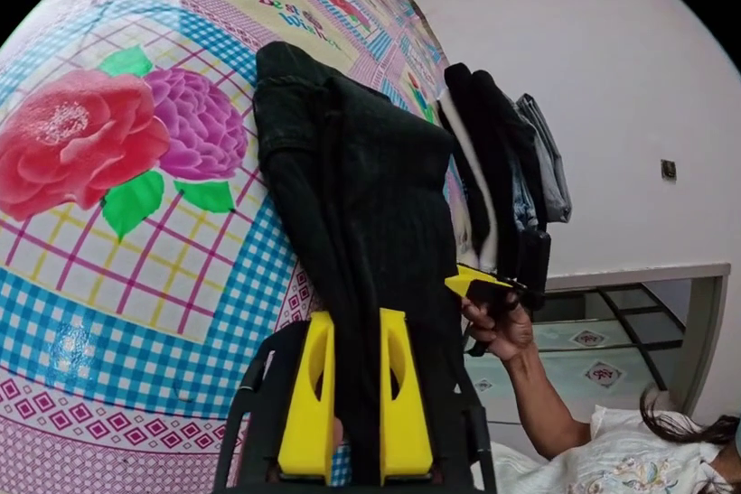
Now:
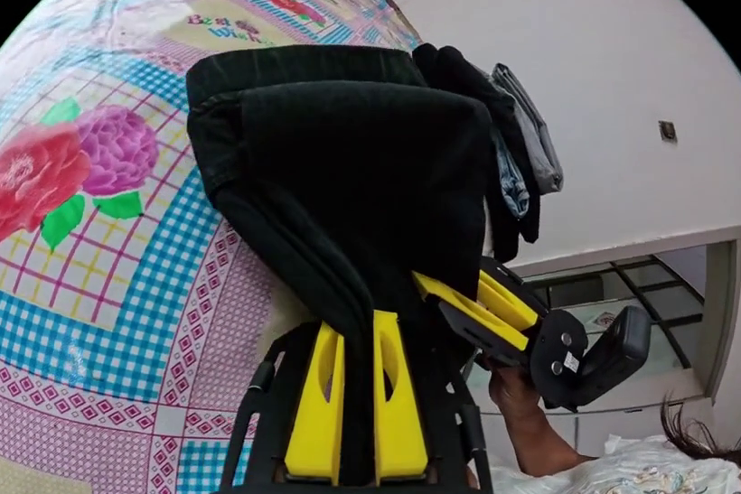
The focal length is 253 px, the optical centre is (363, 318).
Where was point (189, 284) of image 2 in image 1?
[282, 294]
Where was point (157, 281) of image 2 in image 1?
[252, 289]
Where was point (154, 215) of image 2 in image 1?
[246, 213]
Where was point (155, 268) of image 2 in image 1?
[250, 274]
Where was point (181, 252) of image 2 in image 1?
[274, 258]
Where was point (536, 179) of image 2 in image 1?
[546, 208]
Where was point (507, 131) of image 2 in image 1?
[525, 159]
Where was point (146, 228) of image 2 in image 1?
[239, 228]
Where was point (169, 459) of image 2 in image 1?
hidden
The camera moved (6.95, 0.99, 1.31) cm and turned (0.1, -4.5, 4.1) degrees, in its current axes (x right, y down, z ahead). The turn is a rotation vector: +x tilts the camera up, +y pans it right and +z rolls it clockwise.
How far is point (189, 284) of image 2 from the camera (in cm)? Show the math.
Match in image 1: (282, 294)
Lens distortion: too large to triangulate
Depth by eye ≈ 13.2 cm
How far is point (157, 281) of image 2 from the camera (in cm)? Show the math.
Match in image 1: (252, 289)
Lens distortion: too large to triangulate
Depth by eye ≈ 11.7 cm
